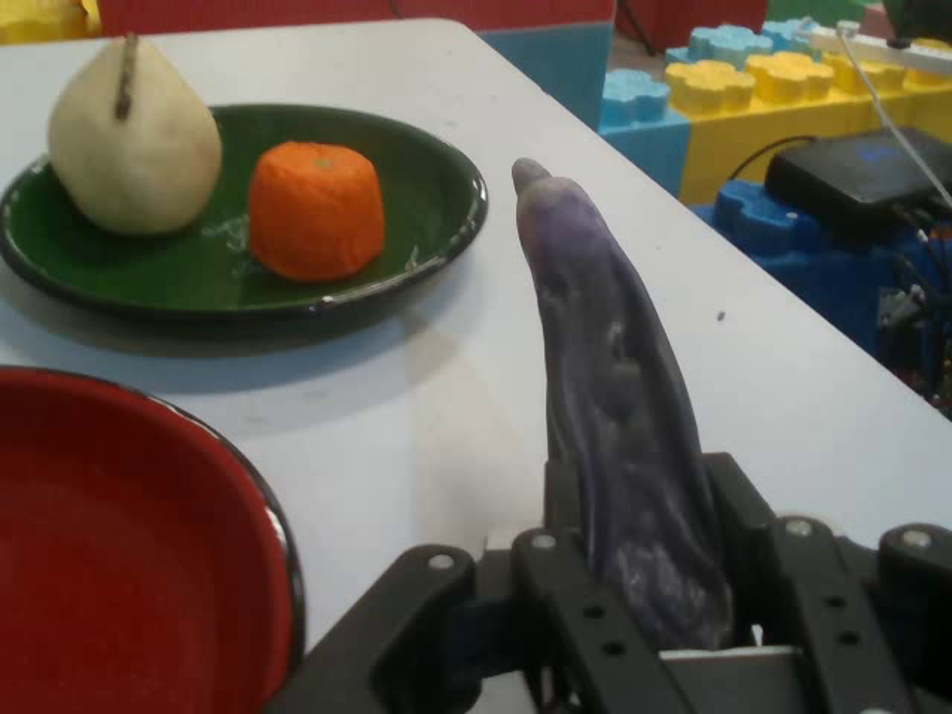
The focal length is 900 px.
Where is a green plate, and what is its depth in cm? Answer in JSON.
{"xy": [197, 274], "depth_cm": 41.8}
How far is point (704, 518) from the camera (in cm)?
16.2
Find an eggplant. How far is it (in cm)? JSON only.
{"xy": [622, 424], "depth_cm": 17.4}
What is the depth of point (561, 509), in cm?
15.8
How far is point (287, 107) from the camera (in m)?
0.511
